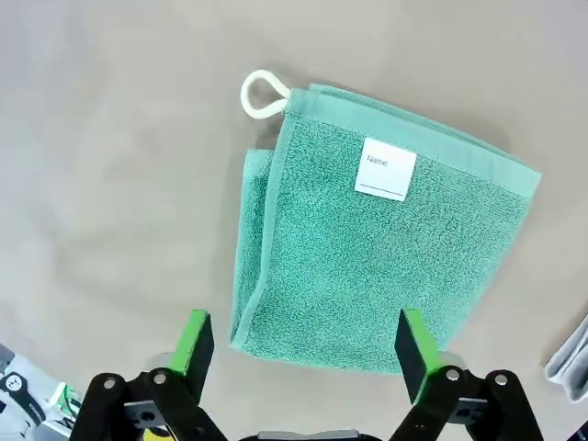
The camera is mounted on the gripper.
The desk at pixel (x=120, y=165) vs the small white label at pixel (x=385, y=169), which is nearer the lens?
The closer one is the small white label.
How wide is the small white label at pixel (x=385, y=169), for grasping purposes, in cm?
It measures about 3 cm.
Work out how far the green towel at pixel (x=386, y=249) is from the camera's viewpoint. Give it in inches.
The camera is 8 in from the green towel at pixel (x=386, y=249).
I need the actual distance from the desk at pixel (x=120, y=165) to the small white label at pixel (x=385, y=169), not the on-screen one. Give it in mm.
Just about 185 mm.
